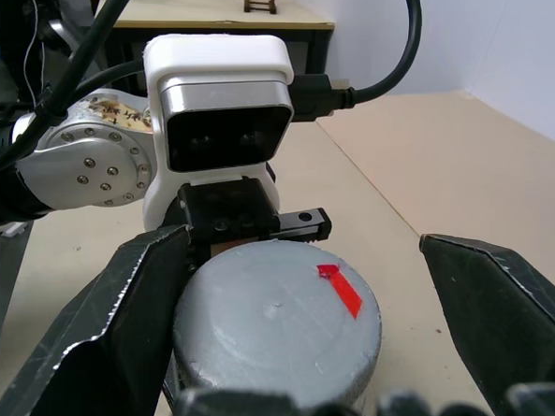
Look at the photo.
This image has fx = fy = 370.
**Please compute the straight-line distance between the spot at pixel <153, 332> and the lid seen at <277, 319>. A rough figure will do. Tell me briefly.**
Around 26 mm, point to point.

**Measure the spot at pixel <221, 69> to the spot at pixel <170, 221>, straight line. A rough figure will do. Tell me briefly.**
Close to 77 mm.

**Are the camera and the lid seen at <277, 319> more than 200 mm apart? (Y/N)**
N

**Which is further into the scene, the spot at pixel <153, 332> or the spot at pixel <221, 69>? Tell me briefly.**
The spot at pixel <221, 69> is further away.

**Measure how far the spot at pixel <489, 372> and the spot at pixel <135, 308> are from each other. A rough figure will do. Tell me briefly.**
roughly 69 mm

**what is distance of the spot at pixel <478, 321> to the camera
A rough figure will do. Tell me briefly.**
About 76 mm.

